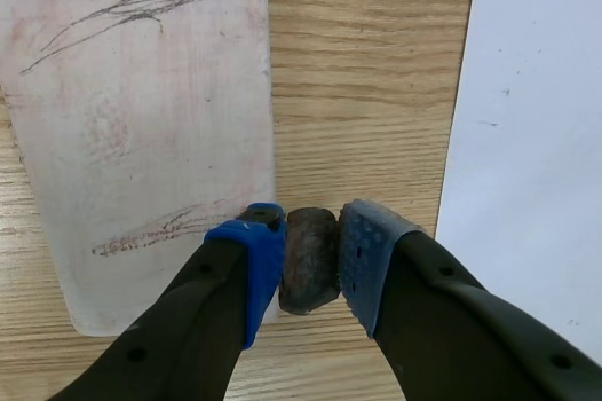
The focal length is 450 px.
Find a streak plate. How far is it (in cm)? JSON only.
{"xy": [131, 109], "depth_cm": 9.8}
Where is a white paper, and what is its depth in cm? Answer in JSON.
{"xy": [541, 143], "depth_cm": 12.3}
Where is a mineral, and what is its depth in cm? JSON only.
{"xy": [307, 274], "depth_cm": 13.1}
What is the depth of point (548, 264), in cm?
14.2
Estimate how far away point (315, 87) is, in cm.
11.3
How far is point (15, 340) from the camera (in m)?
0.144
